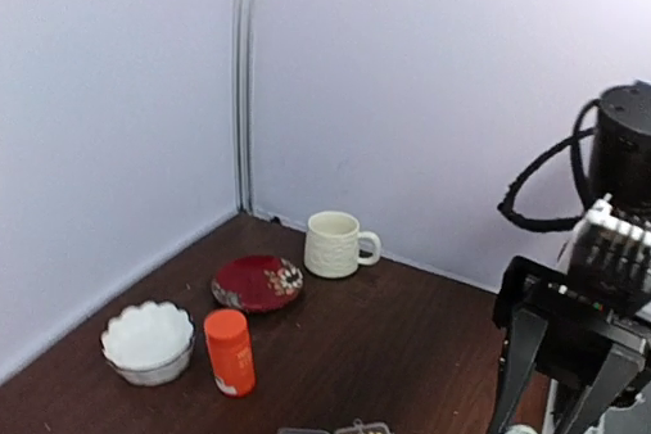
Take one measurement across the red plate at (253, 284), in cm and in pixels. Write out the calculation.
Physical size ≈ 15.3 cm
Edge pixels: (212, 284), (302, 284)
Size in pixels = 302 - 212 = 90 px
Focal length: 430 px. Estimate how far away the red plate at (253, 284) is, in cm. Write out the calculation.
Distance from the camera = focal length * physical size / size in pixels = 430 * 15.3 / 90 = 73.1 cm
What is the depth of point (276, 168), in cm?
92.1
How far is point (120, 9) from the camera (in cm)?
50.7
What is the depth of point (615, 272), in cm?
13.6
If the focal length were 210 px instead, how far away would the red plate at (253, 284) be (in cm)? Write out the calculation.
Distance from the camera = focal length * physical size / size in pixels = 210 * 15.3 / 90 = 35.7 cm
